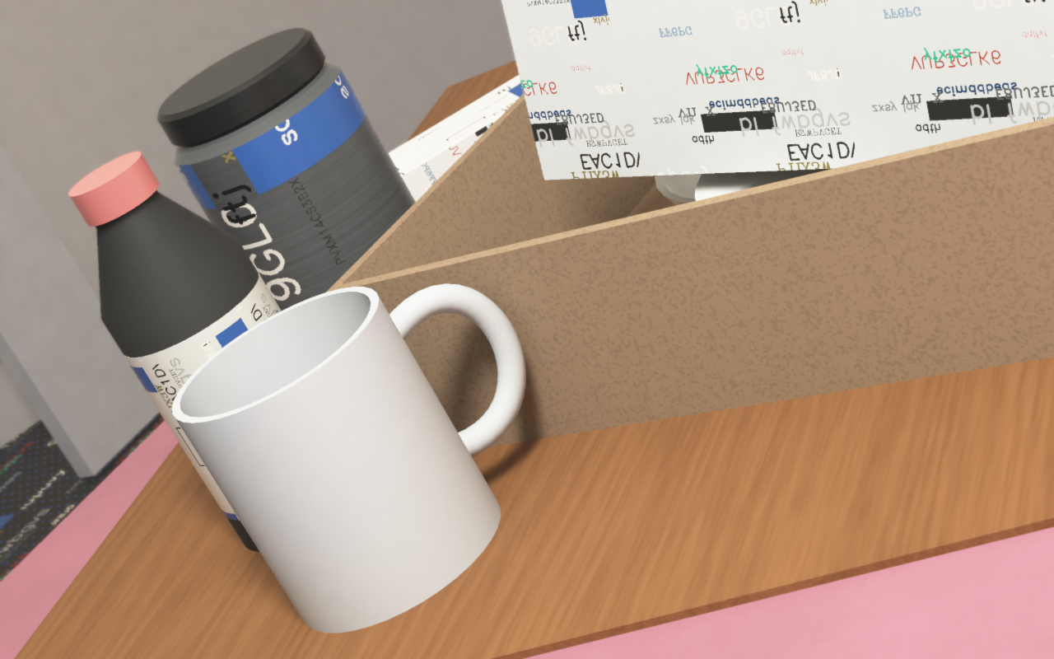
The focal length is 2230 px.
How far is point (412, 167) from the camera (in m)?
1.058
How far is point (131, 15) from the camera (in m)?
3.828
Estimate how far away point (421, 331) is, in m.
0.803
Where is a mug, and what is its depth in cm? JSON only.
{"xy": [352, 451], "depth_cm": 71.7}
